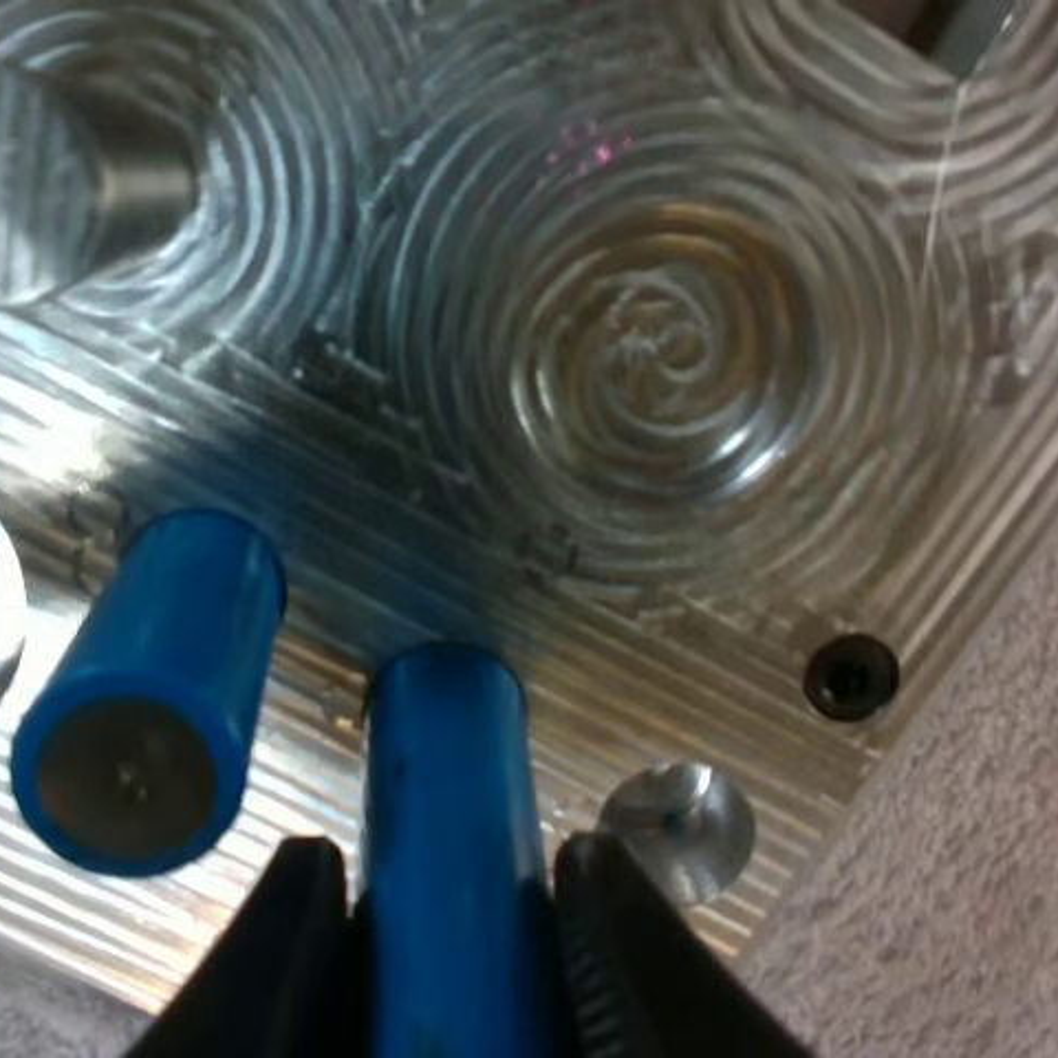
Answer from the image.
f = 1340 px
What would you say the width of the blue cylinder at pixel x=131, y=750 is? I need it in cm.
Just about 1.7 centimetres.
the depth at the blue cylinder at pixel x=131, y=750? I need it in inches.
The camera is 4.0 inches from the blue cylinder at pixel x=131, y=750.
